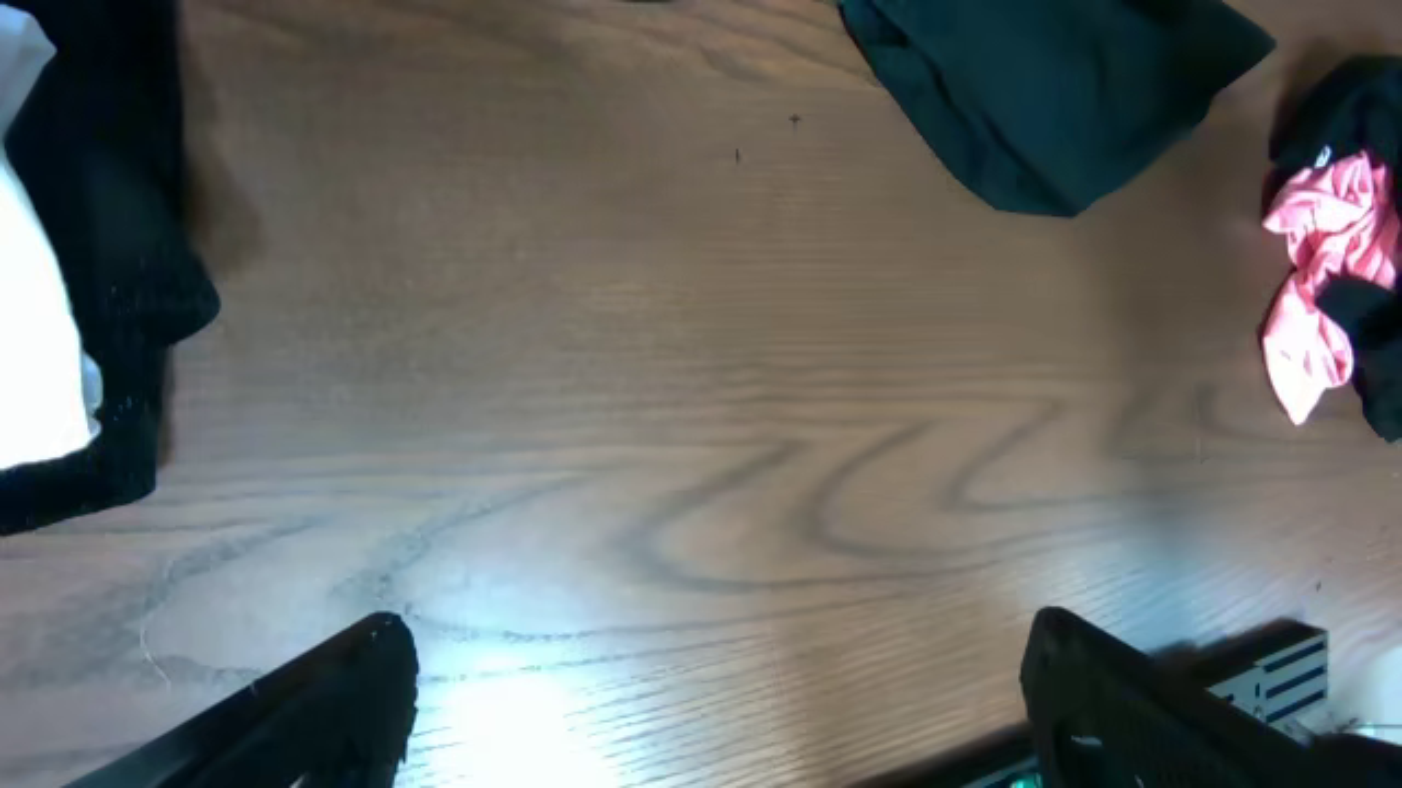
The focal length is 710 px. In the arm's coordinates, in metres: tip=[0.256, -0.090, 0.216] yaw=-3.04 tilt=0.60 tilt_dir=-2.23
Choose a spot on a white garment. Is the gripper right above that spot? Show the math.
White garment: pixel (47, 416)
Spot straight below the gripper: (474, 455)
Offset right in the picture ≈ -0.115 m
Offset up in the picture ≈ 0.024 m
Picture right, in the arm's axes = (cos(yaw), sin(yaw)) = (cos(-3.04), sin(-3.04)) = (-0.995, -0.101)
Picture up, in the arm's axes = (-sin(yaw), cos(yaw)) = (0.101, -0.995)
Move = offset right · picture right + offset up · picture up = -0.115 · (-0.995, -0.101) + 0.024 · (0.101, -0.995) = (0.117, -0.012) m
Goal = tip + move = (0.256, -0.090) + (0.117, -0.012) = (0.373, -0.102) m
Length of the move = √(0.117² + (-0.012)²) = 0.118 m
Lined up (within 0.02 m)? 0.118 ≥ 0.02, so no
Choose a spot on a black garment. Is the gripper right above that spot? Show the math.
Black garment: pixel (1048, 88)
Spot straight below the gripper: (474, 455)
Offset right in the picture ≈ 0.304 m
Offset up in the picture ≈ 0.198 m
Picture right, in the arm's axes = (cos(yaw), sin(yaw)) = (cos(-3.04), sin(-3.04)) = (-0.995, -0.101)
Picture up, in the arm's axes = (-sin(yaw), cos(yaw)) = (0.101, -0.995)
Move = offset right · picture right + offset up · picture up = 0.304 · (-0.995, -0.101) + 0.198 · (0.101, -0.995) = (-0.282, -0.228) m
Goal = tip + move = (0.256, -0.090) + (-0.282, -0.228) = (-0.026, -0.318) m
Length of the move = √((-0.282)² + (-0.228)²) = 0.363 m
Lined up (within 0.02 m)? 0.363 ≥ 0.02, so no
